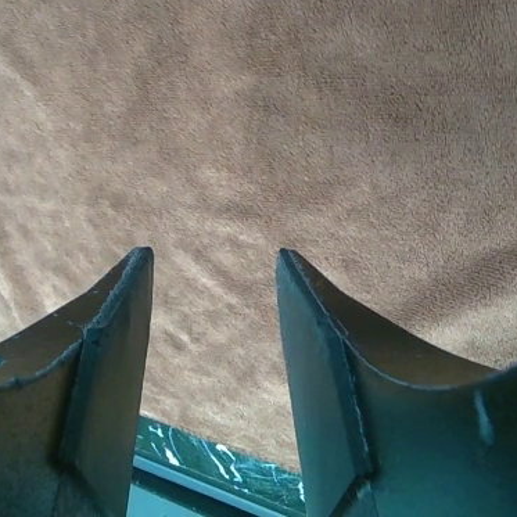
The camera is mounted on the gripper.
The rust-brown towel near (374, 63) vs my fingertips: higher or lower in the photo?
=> higher
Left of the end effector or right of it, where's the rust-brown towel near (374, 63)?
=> right
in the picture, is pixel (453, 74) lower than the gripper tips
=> no
